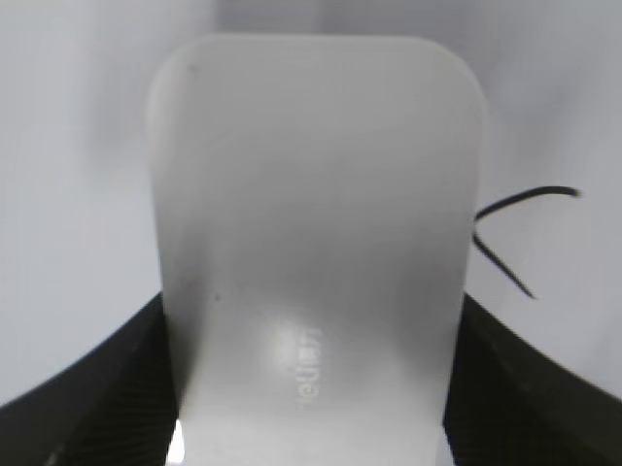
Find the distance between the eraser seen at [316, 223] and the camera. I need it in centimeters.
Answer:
9.3 cm
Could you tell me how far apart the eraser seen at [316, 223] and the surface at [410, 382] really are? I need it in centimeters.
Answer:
4.3 cm
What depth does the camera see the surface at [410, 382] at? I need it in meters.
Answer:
0.105 m
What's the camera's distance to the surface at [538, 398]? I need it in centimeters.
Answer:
7.1 cm
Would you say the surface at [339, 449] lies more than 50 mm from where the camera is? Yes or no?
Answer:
Yes
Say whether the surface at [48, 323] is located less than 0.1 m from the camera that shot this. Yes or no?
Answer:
No
